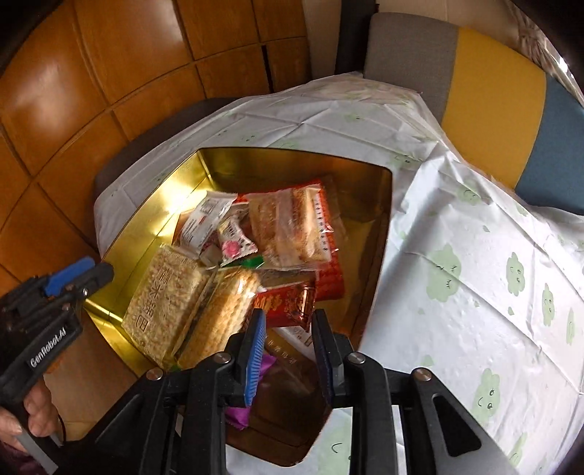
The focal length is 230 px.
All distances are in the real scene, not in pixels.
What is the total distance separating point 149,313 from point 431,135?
22.25 inches

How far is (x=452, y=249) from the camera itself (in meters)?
0.201

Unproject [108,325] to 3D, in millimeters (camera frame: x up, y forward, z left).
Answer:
(-83, 195, 212)

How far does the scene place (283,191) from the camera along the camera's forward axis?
0.664 feet

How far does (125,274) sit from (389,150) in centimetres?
42.5

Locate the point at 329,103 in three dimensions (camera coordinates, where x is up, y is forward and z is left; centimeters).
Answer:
(33.8, 41.1, -9.6)

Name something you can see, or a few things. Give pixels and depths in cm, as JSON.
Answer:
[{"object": "gold tin", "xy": [128, 234], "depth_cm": 22.8}, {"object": "rice-puff bar", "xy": [164, 295], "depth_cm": 18.3}, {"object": "cracker pack", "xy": [226, 310], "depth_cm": 15.0}, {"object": "red packet", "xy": [289, 301], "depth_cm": 17.8}]

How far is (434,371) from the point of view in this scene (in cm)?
14.4

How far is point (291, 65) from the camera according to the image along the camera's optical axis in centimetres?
92.5

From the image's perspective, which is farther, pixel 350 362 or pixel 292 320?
pixel 292 320

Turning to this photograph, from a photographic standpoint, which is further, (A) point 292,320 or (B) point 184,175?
(B) point 184,175

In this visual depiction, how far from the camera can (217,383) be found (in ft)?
0.209

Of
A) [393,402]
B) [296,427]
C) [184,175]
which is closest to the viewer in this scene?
[393,402]

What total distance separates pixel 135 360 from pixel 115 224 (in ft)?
0.921

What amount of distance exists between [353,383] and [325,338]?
25 mm

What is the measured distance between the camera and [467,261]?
191mm

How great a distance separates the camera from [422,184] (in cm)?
25.1

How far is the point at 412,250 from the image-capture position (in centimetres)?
21.0
